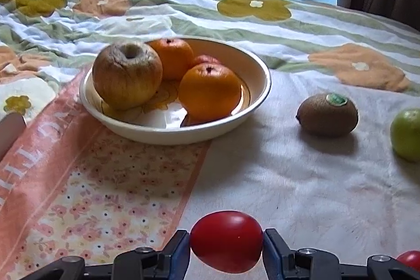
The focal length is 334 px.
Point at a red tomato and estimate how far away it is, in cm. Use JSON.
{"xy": [226, 242], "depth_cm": 14.0}
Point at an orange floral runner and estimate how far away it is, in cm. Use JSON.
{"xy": [64, 191], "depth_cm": 25.6}
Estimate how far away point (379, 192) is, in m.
0.274
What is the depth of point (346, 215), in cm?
25.6
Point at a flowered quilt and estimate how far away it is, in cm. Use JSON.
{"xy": [257, 8], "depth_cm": 106.4}
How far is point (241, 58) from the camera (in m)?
0.382
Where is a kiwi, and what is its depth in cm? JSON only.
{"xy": [328, 115], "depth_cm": 31.0}
